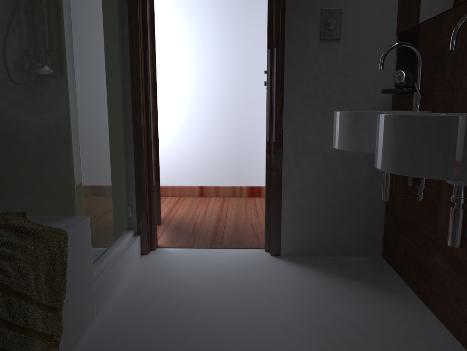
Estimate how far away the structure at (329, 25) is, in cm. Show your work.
Edges: (331, 8), (330, 39)
True size ≈ 16.9 cm
Size in the image = sqrt((331 - 330)^2 + (39 - 8)^2) = 31 px
Focal length ≈ 400 px
Depth = focal length * true size / size in the image = 400 * 16.9 / 31 = 218.1 cm
